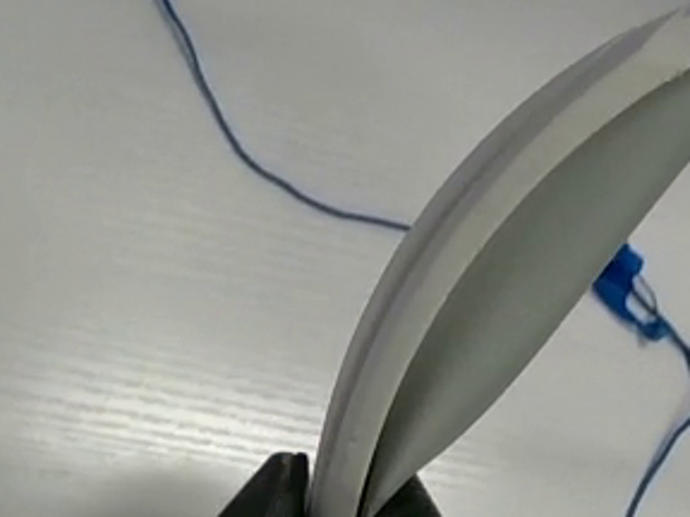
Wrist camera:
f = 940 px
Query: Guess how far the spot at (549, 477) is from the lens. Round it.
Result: about 35 cm
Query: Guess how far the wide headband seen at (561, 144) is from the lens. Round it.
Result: about 12 cm
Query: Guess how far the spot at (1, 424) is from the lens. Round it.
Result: about 27 cm
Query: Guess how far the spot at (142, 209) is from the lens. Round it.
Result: about 32 cm
